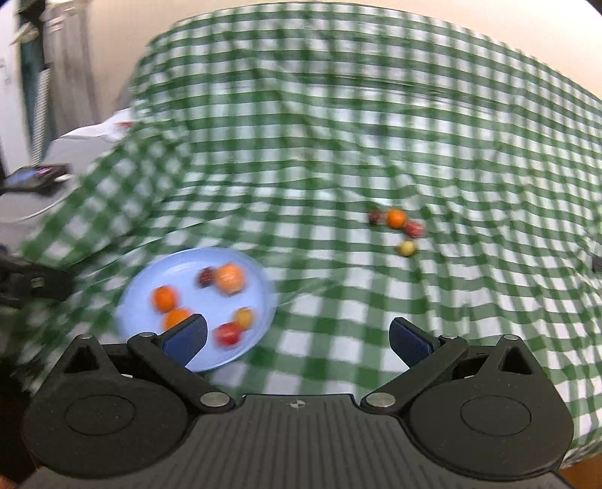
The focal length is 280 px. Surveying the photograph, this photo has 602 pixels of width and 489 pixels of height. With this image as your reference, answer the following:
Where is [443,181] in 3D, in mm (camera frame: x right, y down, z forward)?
(330, -159, 569)

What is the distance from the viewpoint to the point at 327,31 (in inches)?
19.68

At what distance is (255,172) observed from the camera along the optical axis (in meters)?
0.608

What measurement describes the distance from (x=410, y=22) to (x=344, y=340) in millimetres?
703

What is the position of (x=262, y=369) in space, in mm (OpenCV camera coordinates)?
(-40, 128, 285)

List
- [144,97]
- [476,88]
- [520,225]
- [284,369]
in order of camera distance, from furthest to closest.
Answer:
[144,97] → [476,88] → [520,225] → [284,369]

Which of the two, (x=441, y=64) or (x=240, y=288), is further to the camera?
(x=441, y=64)

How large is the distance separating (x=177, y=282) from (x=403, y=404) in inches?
14.58

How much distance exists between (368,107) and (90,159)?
1.952 ft

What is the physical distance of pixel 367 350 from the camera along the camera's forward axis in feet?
0.988

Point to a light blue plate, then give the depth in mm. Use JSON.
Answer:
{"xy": [143, 286], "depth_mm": 344}

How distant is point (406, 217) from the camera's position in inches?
19.52

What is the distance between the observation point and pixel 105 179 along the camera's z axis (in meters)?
0.408

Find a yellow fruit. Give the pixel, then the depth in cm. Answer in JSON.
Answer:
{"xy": [406, 248], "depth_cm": 42.6}

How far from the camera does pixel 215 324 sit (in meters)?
0.324

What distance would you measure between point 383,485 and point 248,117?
0.674 metres

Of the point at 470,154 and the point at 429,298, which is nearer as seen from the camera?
the point at 429,298

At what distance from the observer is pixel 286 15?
0.491m

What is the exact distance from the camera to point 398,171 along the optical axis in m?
0.571
